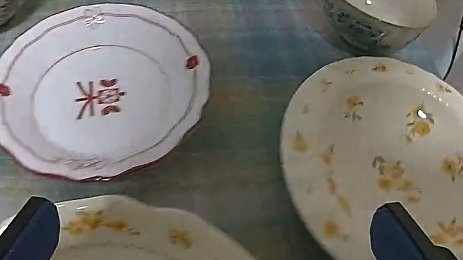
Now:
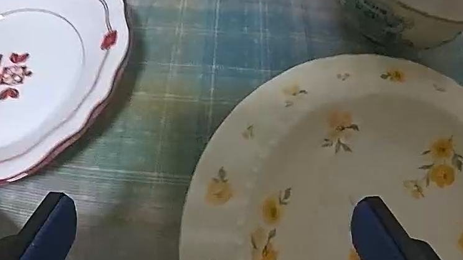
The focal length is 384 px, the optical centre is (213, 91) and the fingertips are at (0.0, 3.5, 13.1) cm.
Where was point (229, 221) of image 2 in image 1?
[309, 162]
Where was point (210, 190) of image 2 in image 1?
[295, 144]
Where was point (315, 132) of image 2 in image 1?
[341, 108]
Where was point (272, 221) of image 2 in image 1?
[328, 165]
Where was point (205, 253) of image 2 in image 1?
[304, 180]
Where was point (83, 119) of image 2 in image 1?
[197, 116]
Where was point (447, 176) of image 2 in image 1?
[425, 129]
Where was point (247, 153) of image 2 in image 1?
[308, 122]
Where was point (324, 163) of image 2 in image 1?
[349, 127]
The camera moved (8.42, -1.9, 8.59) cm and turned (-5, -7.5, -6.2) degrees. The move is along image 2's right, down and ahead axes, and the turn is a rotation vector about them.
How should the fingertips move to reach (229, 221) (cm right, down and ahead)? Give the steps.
Match in image 1: (309, 162)
Lens distortion: small
With the camera's turn undone = (309, 162) rotated by (5, 7.5, 6.2) degrees = (356, 143)
Parallax in x = 356 - 229 = 127 px
Pixels from centre = 356 - 213 = 143 px
Depth = (focal length * move right - pixels from centre * move ahead) / parallax = (384 * 8.42 - 143 * 8.59) / 127 = (3233.28 - 1228.37) / 127 = 2004.91 / 127 = 15.8 cm
Right of the camera ~ 0.7 cm
Down from the camera ~ 5.6 cm
From the fingertips = (right, down, depth) - fingertips = (0.7, 5.6, 15.8) - (0.0, 3.5, 13.1) = (0.7, 2.1, 2.7) cm
Between the fingers? no
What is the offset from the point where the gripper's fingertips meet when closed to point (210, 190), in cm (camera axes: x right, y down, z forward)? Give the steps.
Match in image 1: (295, 144)
Lens distortion: small
With the camera's turn undone = (295, 144) rotated by (5, 7.5, 6.2) degrees = (344, 123)
Parallax in x = 344 - 210 = 134 px
Pixels from centre = 344 - 213 = 131 px
Depth = (focal length * move right - pixels from centre * move ahead) / parallax = (384 * 8.42 - 131 * 8.59) / 134 = (3233.28 - 1125.29) / 134 = 2107.99 / 134 = 15.7 cm
Right of the camera ~ -0.1 cm
Down from the camera ~ 4.2 cm
From the fingertips = (right, down, depth) - fingertips = (-0.1, 4.2, 15.7) - (0.0, 3.5, 13.1) = (-0.1, 0.7, 2.6) cm
Between the fingers? no
